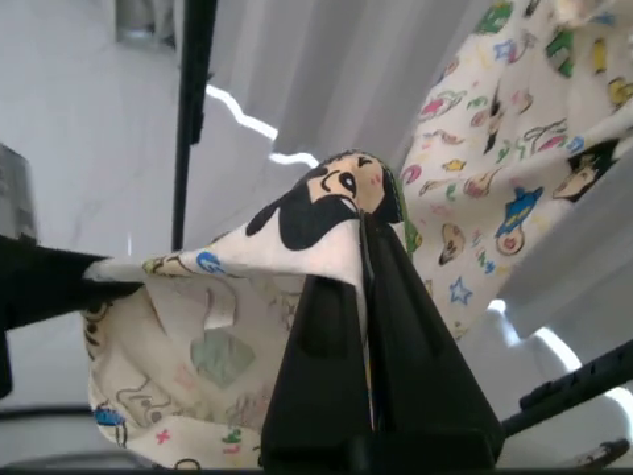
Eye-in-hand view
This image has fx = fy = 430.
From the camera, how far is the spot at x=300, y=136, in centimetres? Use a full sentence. The spot at x=300, y=136 appears at a camera distance of 146.8 centimetres.
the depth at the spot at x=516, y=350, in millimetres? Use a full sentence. The spot at x=516, y=350 has a depth from the camera of 1292 millimetres.
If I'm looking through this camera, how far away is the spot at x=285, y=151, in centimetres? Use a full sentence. Measured from the camera, the spot at x=285, y=151 is 150.5 centimetres away.
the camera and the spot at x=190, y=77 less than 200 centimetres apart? yes
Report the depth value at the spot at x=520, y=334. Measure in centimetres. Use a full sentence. The spot at x=520, y=334 lies at roughly 132.6 centimetres from the camera.
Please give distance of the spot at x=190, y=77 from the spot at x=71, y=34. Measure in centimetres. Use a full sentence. A straight line from the spot at x=190, y=77 to the spot at x=71, y=34 would be 129.3 centimetres long.
